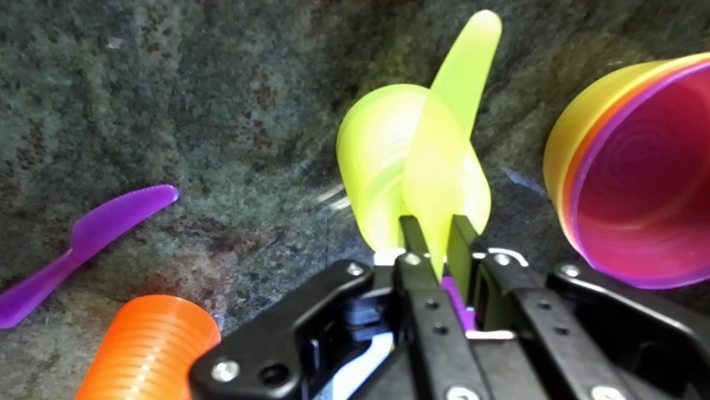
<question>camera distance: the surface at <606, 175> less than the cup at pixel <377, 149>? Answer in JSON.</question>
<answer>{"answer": false}</answer>
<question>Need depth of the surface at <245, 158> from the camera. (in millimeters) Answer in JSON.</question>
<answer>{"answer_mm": 243}</answer>
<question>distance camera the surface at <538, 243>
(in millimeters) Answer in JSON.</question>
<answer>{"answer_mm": 281}</answer>
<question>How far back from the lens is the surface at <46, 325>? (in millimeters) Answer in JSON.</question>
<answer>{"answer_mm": 294}</answer>
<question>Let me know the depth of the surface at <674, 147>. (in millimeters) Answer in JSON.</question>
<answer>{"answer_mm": 237}</answer>
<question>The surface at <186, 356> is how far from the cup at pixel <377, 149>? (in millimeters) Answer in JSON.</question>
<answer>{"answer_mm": 193}</answer>
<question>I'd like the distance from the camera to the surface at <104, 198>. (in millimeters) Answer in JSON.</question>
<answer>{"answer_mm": 251}</answer>
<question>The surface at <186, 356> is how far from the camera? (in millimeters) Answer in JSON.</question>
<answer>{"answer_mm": 265}</answer>
